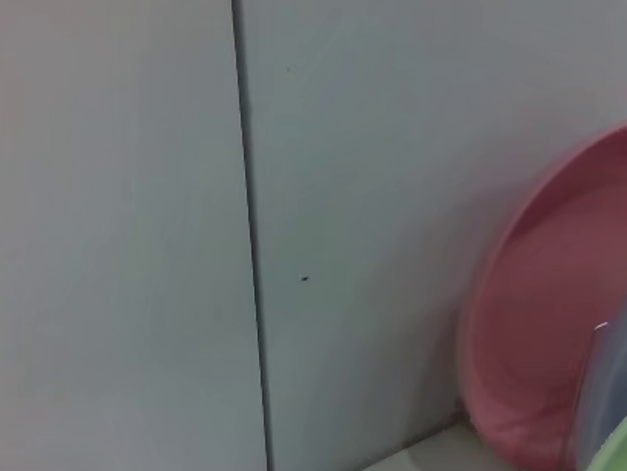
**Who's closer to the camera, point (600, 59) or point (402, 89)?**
point (402, 89)

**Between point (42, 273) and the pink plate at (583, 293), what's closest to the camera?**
point (42, 273)

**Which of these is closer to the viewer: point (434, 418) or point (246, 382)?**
point (246, 382)

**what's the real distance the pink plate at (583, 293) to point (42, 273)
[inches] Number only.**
11.4

